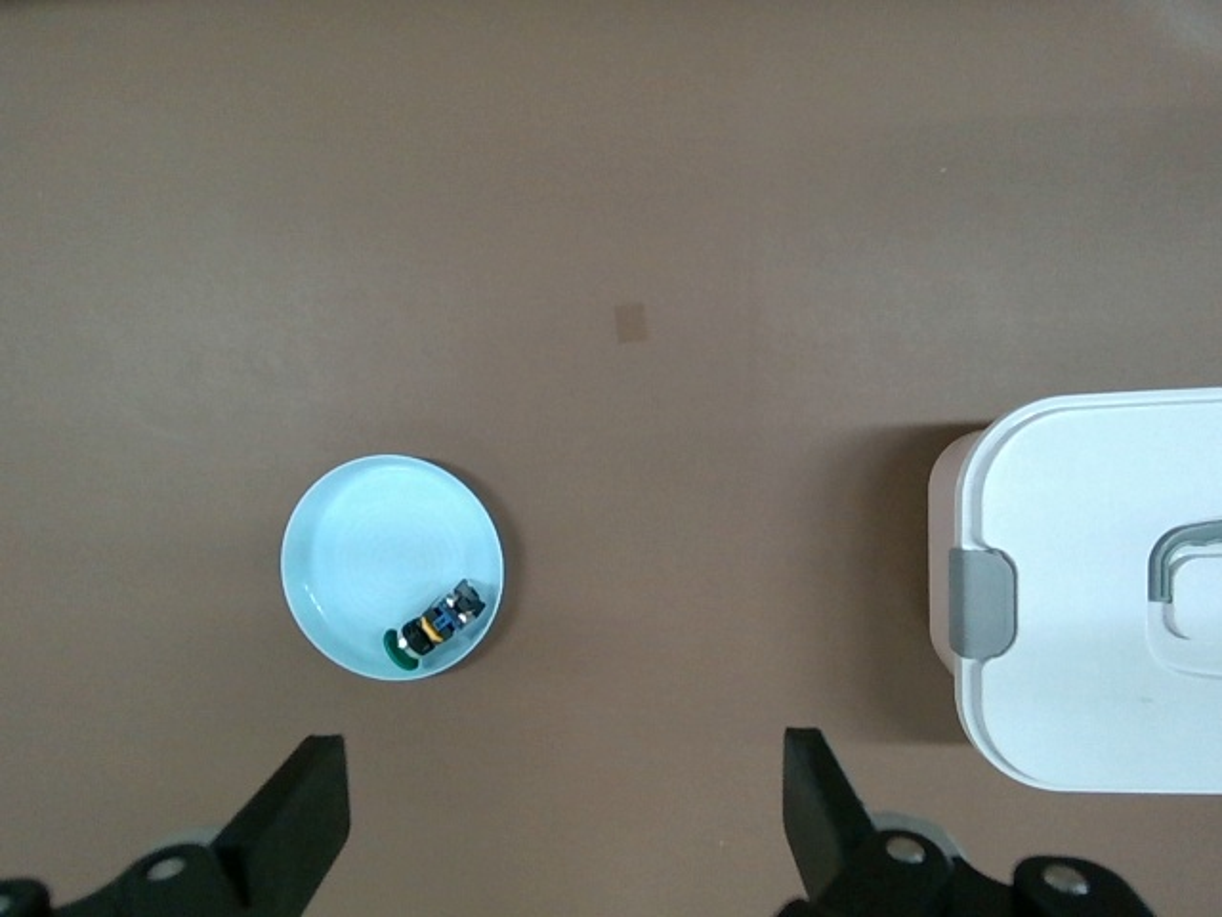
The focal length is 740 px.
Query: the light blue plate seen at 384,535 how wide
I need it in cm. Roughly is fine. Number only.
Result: 18
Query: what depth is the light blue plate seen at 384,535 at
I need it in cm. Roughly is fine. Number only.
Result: 61
